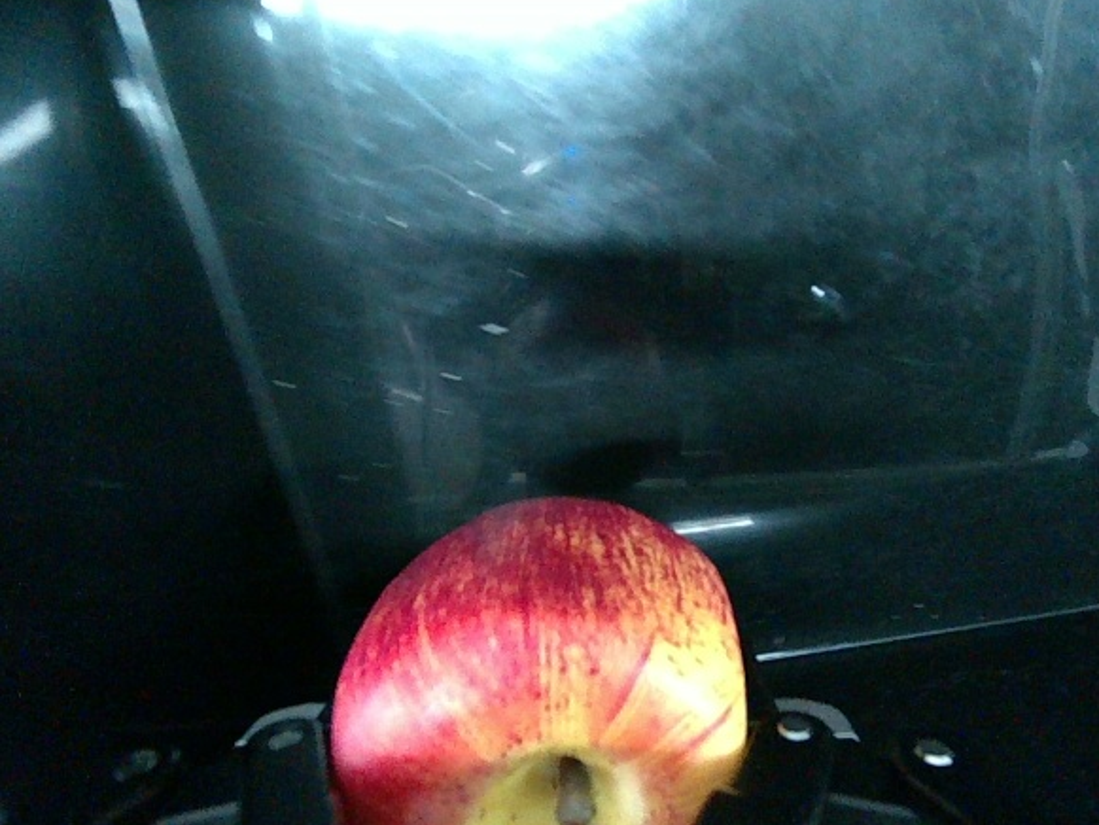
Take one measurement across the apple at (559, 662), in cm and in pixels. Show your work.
True span ≈ 5.8 cm
Endpoints: (347, 662), (742, 662)
Span in pixels = 742 - 347 = 395 px
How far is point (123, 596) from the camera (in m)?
0.147
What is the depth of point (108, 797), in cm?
9.8
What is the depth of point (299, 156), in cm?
17.2
